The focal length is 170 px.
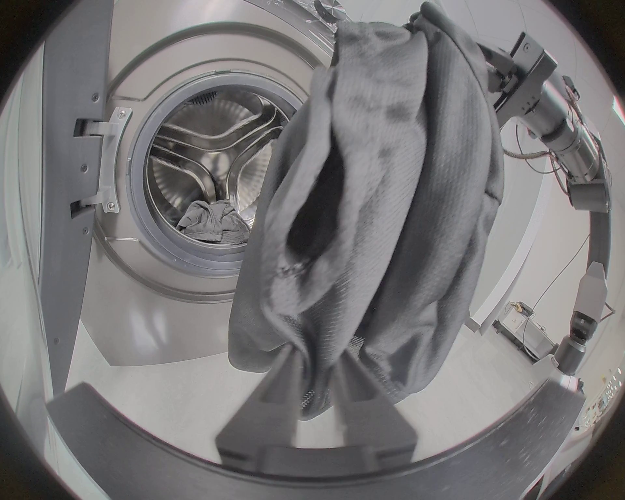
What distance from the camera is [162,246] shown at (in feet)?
0.67

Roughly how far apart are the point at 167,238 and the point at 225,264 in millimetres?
114

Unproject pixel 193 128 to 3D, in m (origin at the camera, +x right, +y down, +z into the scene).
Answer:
(-0.322, -0.328, 0.336)

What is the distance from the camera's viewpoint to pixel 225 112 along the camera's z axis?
36.3 centimetres

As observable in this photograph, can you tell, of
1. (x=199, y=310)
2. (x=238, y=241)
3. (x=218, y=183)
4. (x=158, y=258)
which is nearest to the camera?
(x=158, y=258)

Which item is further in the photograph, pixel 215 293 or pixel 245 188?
pixel 245 188

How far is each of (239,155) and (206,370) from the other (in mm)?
619

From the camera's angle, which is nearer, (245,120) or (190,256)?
(190,256)

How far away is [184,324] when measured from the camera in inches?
11.07

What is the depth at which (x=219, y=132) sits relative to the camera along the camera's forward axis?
1.253 feet

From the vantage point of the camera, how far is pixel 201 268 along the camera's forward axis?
26.3 centimetres

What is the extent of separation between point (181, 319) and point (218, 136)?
0.47m

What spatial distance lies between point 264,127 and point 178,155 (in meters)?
0.27

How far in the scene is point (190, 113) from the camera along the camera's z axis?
1.022ft

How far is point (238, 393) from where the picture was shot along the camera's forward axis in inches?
13.17

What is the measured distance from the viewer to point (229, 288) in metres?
0.32

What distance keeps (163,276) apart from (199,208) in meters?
0.18

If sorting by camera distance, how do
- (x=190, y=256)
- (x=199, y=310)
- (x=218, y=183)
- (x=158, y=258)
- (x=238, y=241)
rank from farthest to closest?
(x=218, y=183) → (x=238, y=241) → (x=199, y=310) → (x=190, y=256) → (x=158, y=258)

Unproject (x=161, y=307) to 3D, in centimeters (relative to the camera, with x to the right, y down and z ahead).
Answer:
(-27.5, 10.6, 23.5)

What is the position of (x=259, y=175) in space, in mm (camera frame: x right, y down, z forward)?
(-176, -248, 526)

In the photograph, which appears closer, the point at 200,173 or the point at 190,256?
the point at 190,256

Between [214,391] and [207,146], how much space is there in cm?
65.4

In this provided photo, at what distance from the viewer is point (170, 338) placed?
0.27 metres
